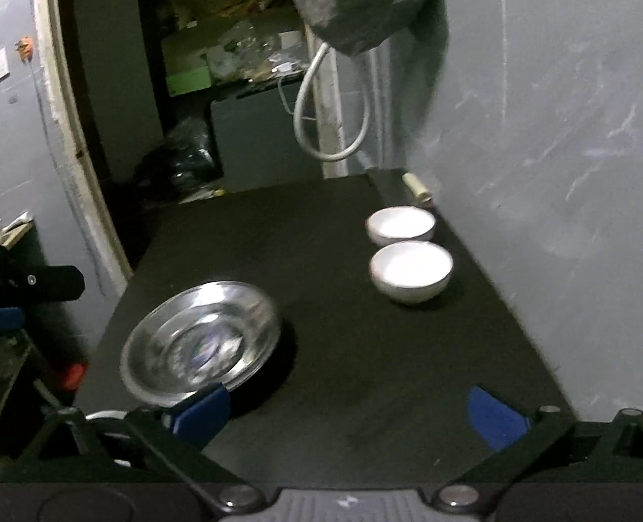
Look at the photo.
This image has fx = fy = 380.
How much further from the lens than the point at (261,263) is the point at (70,347), in metres? Number only.
0.70
I'd like to know how much farther the point at (286,163) is than the point at (639,375) from where the camera is. (Unit: metres) Number only.
1.18
What margin of depth does the point at (267,53) have over the point at (591,262), in metres? Number only.
1.65
Please tell me the depth of the point at (299,34) as seen from the camera. (Unit: metres) Number only.
1.84
